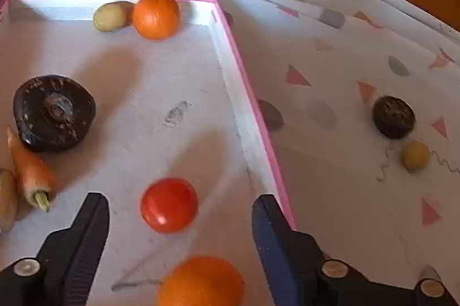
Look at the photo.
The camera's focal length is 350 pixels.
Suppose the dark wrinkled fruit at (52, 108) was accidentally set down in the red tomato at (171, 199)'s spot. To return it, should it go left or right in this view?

left

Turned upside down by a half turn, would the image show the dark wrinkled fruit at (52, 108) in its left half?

no

